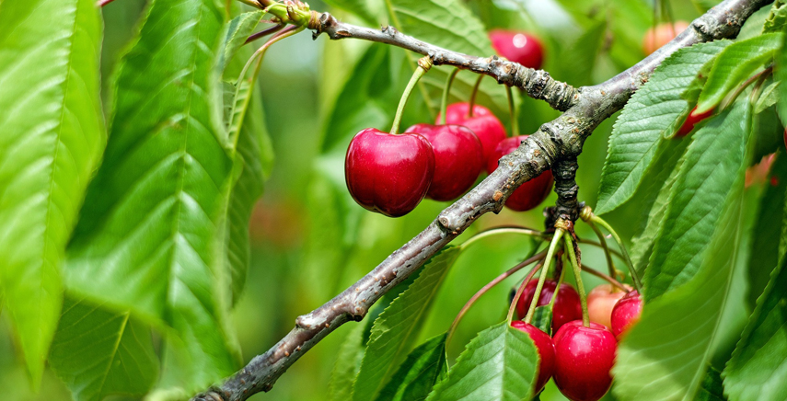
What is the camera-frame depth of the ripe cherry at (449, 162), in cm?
67.8
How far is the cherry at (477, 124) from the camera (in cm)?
71.0
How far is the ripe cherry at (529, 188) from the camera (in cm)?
68.2
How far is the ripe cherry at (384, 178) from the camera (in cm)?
66.0
